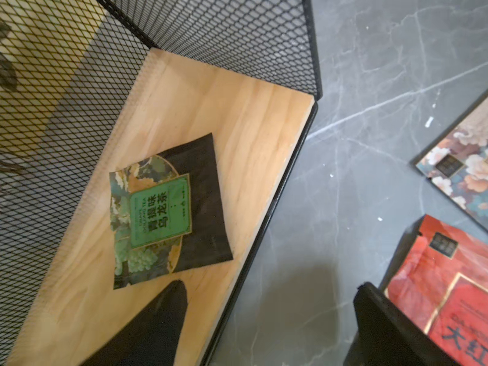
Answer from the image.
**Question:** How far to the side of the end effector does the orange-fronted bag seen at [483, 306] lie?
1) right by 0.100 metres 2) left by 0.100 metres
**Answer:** 1

